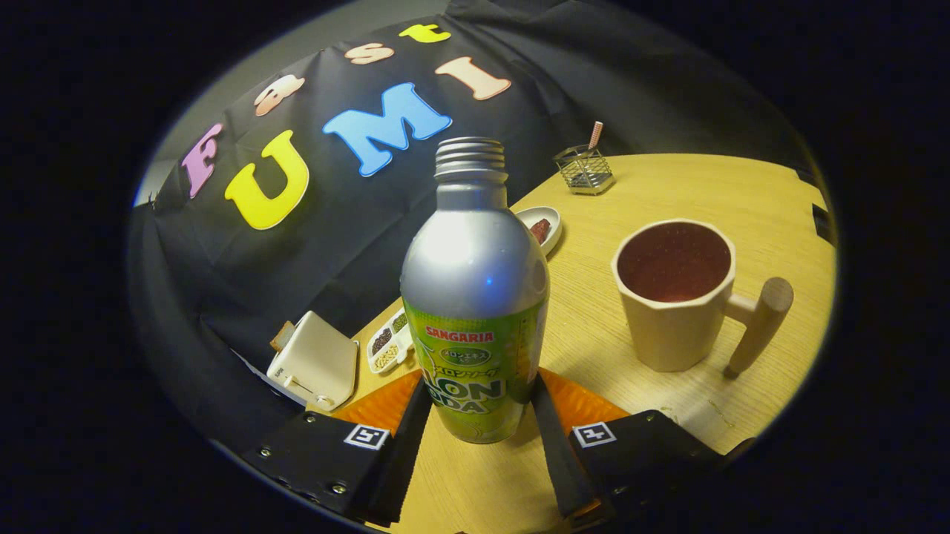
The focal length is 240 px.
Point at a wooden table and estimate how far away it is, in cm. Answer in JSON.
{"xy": [668, 185], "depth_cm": 33.8}
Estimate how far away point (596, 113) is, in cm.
58.4
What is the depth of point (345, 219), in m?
0.593
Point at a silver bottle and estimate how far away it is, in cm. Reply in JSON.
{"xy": [475, 282], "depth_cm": 8.0}
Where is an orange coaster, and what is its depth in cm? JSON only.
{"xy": [375, 407], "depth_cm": 9.1}
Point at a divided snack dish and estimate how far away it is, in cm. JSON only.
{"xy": [390, 341], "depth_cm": 39.8}
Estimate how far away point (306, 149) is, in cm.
48.2
